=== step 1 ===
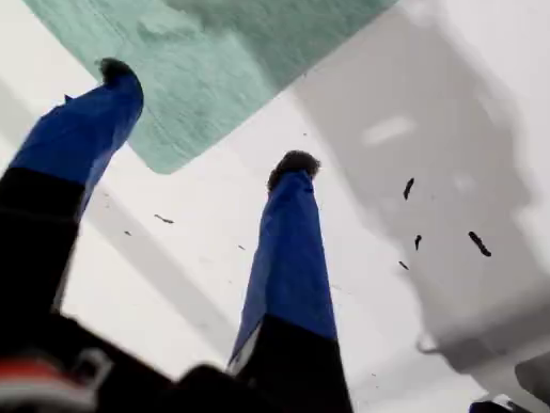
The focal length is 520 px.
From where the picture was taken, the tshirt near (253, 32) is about 18.1 centimeters away.
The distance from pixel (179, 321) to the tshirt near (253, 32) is 20.4 centimeters.
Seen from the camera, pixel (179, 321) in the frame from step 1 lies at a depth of 32.7 centimeters.
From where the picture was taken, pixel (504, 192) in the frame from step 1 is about 19.6 centimeters away.
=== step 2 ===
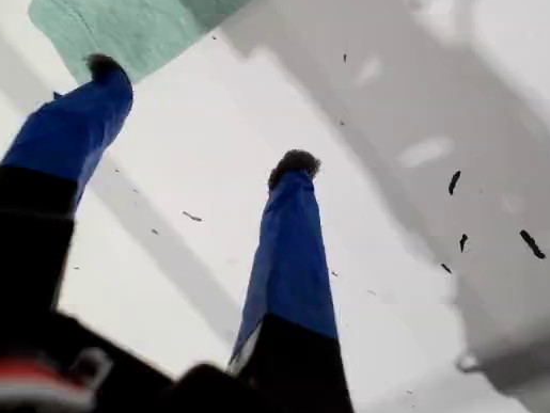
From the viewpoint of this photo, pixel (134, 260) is 29.7 centimeters away.
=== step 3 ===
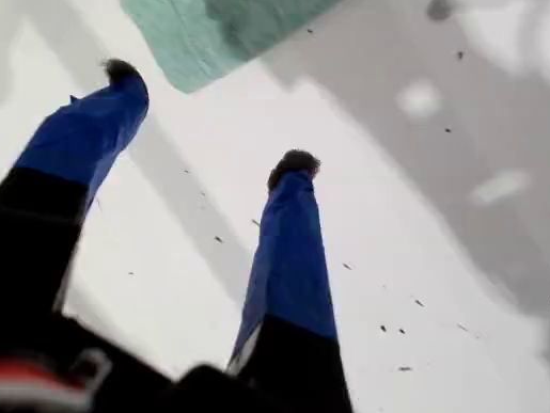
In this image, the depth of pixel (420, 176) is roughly 18.8 centimeters.
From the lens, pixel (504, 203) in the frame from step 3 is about 18.0 centimeters away.
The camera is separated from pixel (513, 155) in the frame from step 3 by 16.9 centimeters.
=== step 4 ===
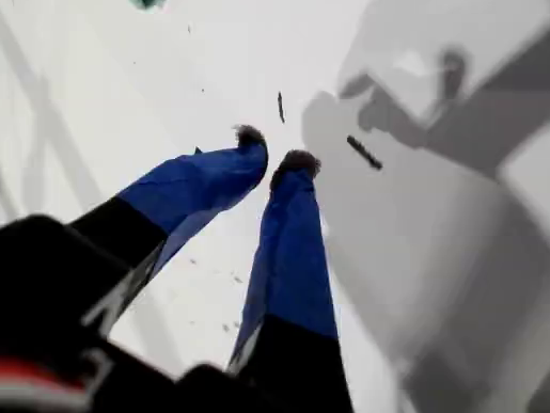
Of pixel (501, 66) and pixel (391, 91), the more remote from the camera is pixel (391, 91).
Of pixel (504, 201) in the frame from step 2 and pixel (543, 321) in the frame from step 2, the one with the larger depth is pixel (543, 321) in the frame from step 2.
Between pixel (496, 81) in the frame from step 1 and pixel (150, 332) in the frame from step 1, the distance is 26.6 centimeters.
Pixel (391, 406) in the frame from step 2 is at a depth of 29.7 centimeters.
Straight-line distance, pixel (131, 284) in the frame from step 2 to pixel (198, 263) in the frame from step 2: 6.0 centimeters.
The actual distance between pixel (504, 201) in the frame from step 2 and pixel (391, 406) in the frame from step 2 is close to 15.6 centimeters.
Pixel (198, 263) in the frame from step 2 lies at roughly 27.7 centimeters from the camera.
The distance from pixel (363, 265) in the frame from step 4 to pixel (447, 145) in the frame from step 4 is 4.8 centimeters.
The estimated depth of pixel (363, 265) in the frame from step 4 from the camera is 17.2 centimeters.
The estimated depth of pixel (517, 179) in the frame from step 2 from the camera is 18.5 centimeters.
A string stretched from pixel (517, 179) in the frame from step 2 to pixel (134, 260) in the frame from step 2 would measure 20.2 centimeters.
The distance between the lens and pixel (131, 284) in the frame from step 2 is 31.3 centimeters.
